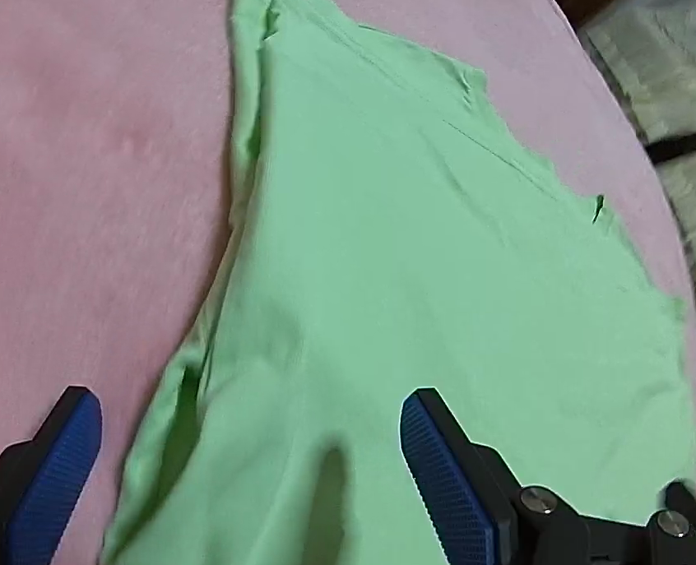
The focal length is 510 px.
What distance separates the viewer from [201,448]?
0.12 meters

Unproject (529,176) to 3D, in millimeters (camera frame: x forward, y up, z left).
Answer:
(334, 71, -128)

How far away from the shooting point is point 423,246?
8.64 inches

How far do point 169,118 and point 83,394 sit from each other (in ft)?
0.35

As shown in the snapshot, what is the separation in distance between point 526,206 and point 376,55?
13.4 centimetres

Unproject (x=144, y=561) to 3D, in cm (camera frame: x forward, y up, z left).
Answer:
(10.0, -6.7, 4.5)

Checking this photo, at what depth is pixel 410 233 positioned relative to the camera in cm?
21.6

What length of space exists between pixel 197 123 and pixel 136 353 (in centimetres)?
8.9

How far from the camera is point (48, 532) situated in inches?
2.79

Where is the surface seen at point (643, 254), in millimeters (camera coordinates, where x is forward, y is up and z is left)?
(486, 27, -325)

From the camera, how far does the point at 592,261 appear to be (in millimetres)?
354

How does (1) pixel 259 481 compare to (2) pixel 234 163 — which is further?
(2) pixel 234 163

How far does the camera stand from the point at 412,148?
9.71 inches

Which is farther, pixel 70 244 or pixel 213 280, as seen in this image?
pixel 213 280

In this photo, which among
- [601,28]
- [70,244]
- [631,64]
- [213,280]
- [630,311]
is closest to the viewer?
[70,244]

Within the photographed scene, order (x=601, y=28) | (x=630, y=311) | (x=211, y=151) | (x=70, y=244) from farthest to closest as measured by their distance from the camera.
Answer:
(x=601, y=28), (x=630, y=311), (x=211, y=151), (x=70, y=244)

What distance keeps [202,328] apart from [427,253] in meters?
0.12

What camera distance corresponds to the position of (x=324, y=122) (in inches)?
8.02

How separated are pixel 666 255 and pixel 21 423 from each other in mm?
680

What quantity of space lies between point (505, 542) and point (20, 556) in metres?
0.07

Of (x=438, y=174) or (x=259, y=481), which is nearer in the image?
(x=259, y=481)

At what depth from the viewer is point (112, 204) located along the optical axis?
0.448ft

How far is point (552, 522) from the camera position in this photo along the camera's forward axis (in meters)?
0.07
